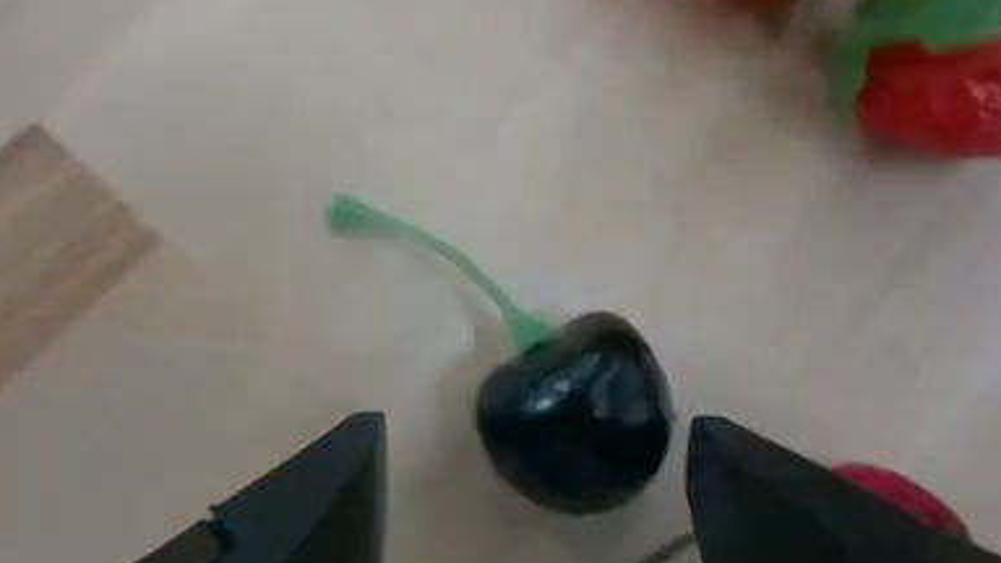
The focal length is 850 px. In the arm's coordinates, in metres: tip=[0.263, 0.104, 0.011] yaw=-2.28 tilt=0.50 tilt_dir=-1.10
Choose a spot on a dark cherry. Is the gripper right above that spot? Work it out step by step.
Dark cherry: at (580, 413)
Spot straight below the gripper: (541, 450)
Error right in the image ≈ 0.002 m
Error up in the image ≈ 0.005 m
Image right, in the arm's axes = (cos(yaw), sin(yaw)) = (cos(-2.28), sin(-2.28)) = (-0.651, -0.759)
Image up, in the arm's axes = (-sin(yaw), cos(yaw)) = (0.759, -0.651)
Move = error right · image right + error up · image up = 0.002 · (-0.651, -0.759) + 0.005 · (0.759, -0.651) = (0.002, -0.005) m
Goal = tip + move = (0.263, 0.104) + (0.002, -0.005) = (0.265, 0.099) m
Length of the move = √(0.002² + (-0.005)²) = 0.005 m
Lined up (within 0.02 m)? 0.005 < 0.02, so yes
